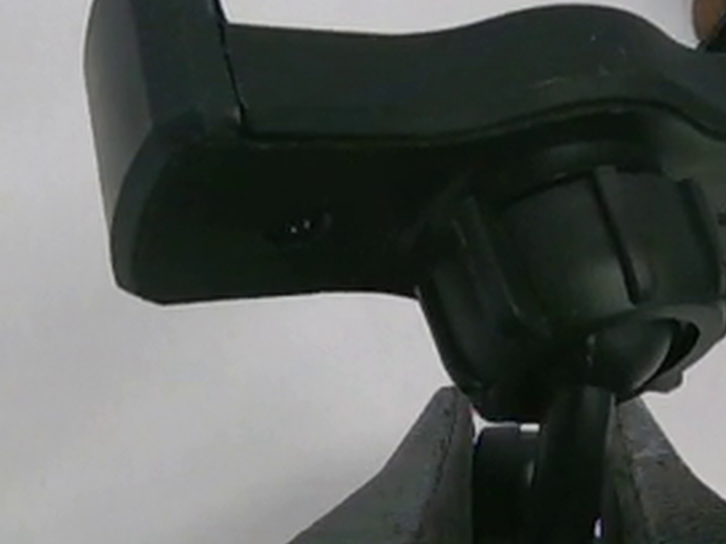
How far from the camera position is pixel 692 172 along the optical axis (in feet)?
0.339

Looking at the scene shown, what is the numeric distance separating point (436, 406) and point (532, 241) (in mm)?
45

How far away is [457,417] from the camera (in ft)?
0.419

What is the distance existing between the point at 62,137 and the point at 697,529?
11.84 inches

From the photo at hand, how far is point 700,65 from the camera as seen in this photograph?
4.04 inches

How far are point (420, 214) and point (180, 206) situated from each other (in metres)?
0.022

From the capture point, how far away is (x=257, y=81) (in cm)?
9.1

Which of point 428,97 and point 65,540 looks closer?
point 428,97

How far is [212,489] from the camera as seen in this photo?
0.301 meters

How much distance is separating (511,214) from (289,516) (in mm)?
215

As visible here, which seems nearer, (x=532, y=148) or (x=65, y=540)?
(x=532, y=148)

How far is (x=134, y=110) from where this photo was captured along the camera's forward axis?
0.093m

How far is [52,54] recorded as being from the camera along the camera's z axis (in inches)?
14.58

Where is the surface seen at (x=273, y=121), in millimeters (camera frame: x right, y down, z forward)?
(-7, -12, 90)

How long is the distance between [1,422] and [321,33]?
0.798 ft

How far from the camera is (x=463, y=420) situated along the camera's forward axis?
0.417 feet

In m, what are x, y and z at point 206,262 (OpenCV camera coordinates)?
(-0.014, -0.001, 0.102)

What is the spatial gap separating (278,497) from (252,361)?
4.2 centimetres

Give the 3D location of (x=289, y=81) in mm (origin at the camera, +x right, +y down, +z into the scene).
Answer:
(-6, -16, 92)

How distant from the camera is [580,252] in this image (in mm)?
94

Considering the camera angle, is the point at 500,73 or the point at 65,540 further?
the point at 65,540
